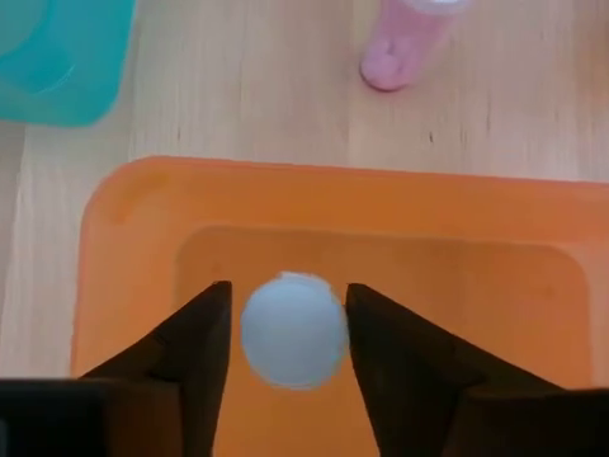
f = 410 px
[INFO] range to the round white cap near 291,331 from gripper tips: 1.4 cm
